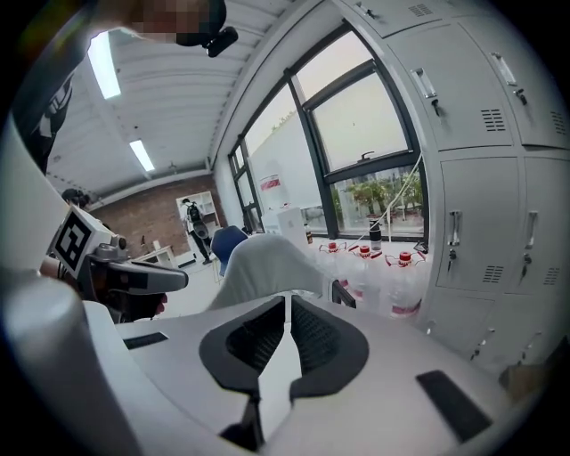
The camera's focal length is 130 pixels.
What is the depth value of the surface at [211, 173] in cm?
=> 380 centimetres
Distance, the surface at [181, 233] to the surface at [200, 129] in cm?
=> 288 centimetres
Camera distance of the surface at [337, 149] in cm?
=> 119 centimetres
What's the distance to the surface at [181, 233] from the camera position in cm?
=> 337 centimetres
I'd like to know the distance between the surface at [385, 283] and the surface at [411, 240]. Report lengths in cm.
=> 59 centimetres
i need the depth for the surface at [202, 133]
Report lengths in cm.
=> 229 centimetres
